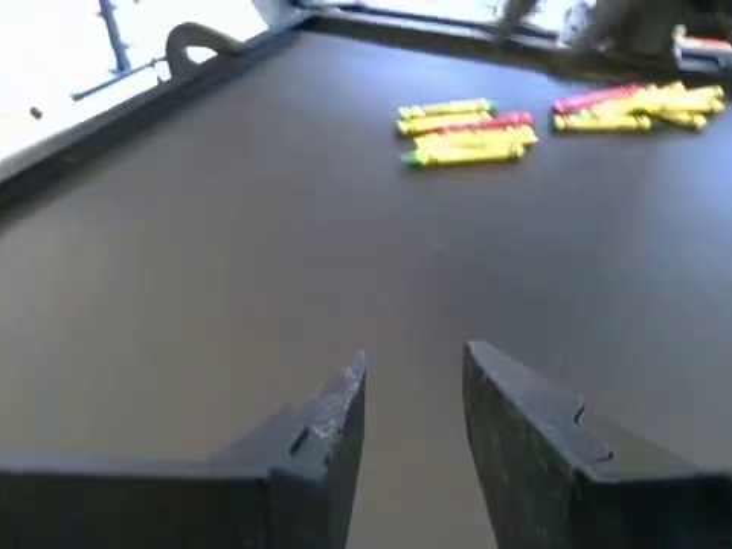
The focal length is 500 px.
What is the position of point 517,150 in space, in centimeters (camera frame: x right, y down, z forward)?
(10.9, -8.9, 35.7)

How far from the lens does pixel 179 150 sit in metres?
0.357

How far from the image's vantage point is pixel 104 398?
0.200 m

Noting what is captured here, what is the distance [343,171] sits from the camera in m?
0.340

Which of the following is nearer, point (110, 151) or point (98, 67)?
point (110, 151)

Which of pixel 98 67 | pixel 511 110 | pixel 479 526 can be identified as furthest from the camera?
pixel 98 67

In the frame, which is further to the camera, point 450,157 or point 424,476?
point 450,157

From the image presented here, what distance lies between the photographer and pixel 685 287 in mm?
262

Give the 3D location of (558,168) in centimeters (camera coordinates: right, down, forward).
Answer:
(13.6, -7.4, 35.0)

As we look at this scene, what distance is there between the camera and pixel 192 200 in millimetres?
310

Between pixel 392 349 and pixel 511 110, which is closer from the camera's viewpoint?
pixel 392 349

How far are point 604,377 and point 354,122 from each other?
0.885ft

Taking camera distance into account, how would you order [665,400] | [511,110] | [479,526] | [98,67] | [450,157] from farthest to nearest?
1. [98,67]
2. [511,110]
3. [450,157]
4. [665,400]
5. [479,526]

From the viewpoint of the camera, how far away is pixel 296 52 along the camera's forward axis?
1.673ft

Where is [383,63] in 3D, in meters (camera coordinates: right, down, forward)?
(0.017, -0.210, 0.493)

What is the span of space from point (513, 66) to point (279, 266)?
1.189ft

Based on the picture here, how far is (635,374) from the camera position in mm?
219

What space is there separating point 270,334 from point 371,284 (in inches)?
2.35

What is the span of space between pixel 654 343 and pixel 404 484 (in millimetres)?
140

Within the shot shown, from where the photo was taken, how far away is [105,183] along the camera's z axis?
32.1 centimetres

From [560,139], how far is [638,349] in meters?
0.208

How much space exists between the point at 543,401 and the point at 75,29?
344.0 centimetres

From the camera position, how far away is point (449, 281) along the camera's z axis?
26.2 centimetres
